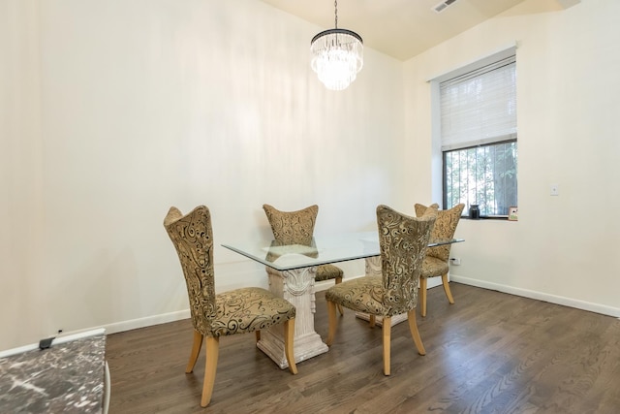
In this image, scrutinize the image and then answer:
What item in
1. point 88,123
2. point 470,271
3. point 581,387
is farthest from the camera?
point 470,271

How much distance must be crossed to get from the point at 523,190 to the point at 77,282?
4449 mm

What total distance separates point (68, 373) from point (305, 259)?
4.34 feet

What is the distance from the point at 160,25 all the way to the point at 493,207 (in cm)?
423

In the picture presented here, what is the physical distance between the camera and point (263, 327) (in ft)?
5.31

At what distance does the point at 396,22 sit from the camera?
347 cm

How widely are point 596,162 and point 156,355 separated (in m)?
4.18

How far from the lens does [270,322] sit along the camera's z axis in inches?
64.7

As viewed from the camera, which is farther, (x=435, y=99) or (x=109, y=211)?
(x=435, y=99)

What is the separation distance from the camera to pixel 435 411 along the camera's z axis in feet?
4.77

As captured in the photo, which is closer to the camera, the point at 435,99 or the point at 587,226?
the point at 587,226

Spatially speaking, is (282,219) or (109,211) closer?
(109,211)

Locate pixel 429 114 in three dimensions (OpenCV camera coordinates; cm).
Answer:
(177, -136, 415)

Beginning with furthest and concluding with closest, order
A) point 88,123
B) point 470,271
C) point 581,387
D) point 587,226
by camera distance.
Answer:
point 470,271
point 587,226
point 88,123
point 581,387

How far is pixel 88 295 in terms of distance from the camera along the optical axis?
229 centimetres

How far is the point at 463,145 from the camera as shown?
13.0 feet

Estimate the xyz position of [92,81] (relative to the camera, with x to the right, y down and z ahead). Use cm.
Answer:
(-178, -102, 230)

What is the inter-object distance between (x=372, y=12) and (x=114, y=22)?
2.62 m

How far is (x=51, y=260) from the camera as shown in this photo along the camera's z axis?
2162 mm

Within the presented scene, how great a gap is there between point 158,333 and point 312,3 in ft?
11.9

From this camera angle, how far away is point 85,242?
228 centimetres

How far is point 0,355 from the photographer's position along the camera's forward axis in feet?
2.55

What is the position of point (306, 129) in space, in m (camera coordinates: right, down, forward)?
(-0.04, -0.95, 3.45)
